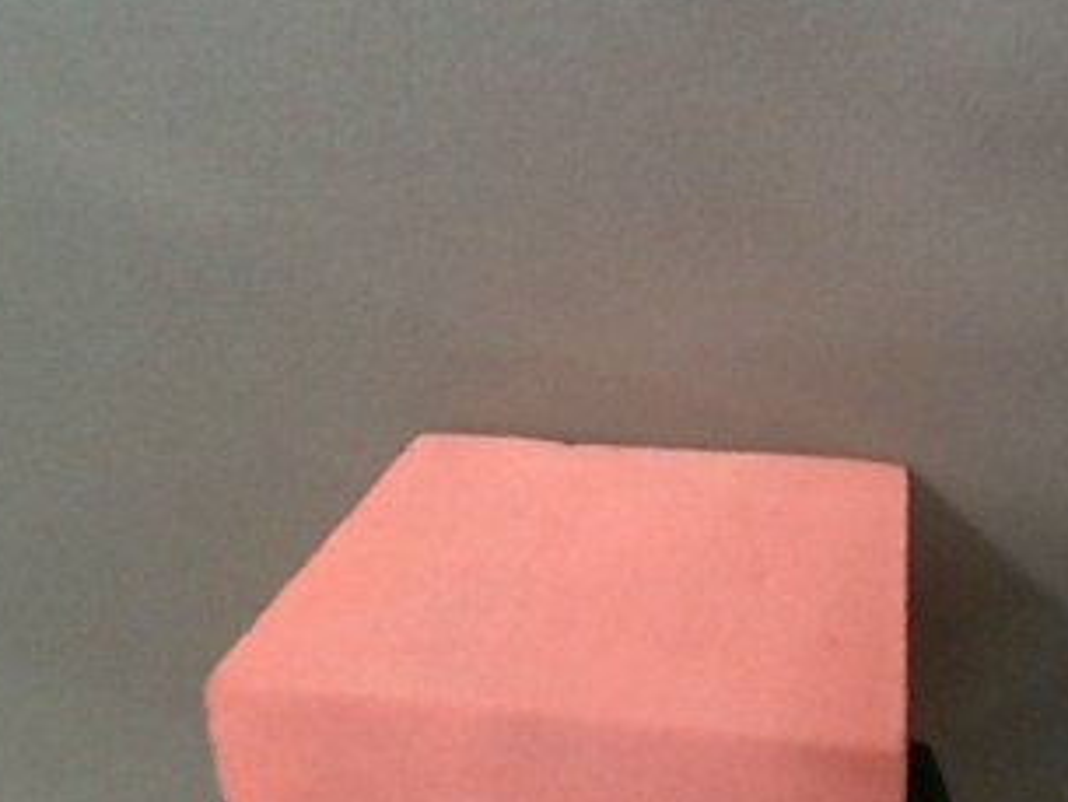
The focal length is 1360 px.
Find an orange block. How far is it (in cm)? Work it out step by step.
Pixel: (562, 733)
Endpoints: (225, 794), (901, 794)
Apparent size = 901 − 225 = 676 px
Physical size ≈ 5.9 cm
Depth = focal length × physical size ÷ apparent size = 1360 × 5.9 ÷ 676 = 11.9 cm
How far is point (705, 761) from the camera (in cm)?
11.1
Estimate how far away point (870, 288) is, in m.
0.158
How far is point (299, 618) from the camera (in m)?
0.126
